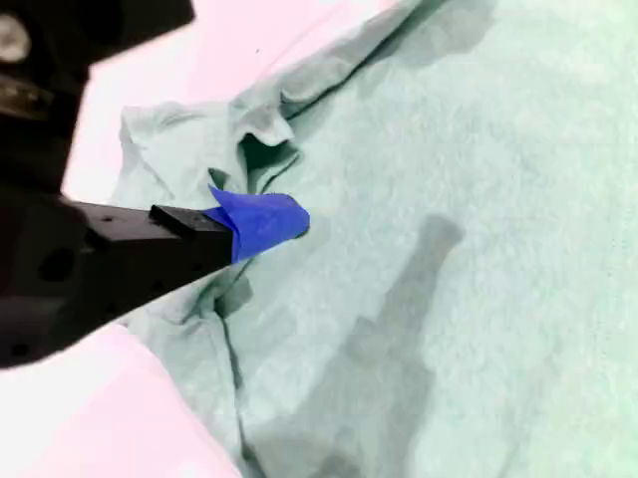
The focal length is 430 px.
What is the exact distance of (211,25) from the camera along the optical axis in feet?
0.822

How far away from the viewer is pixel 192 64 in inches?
9.86

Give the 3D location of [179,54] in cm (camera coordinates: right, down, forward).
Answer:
(-9.6, -11.6, 26.1)

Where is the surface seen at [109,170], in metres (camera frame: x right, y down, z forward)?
(-0.143, -0.040, 0.268)

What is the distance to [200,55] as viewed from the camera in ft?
0.814

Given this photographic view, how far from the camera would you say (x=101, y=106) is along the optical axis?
0.299 metres

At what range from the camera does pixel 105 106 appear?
0.296 metres

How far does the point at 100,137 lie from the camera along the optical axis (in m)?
0.287

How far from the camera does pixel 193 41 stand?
257mm

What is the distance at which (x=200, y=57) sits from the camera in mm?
247

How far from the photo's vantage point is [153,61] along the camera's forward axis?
277 millimetres
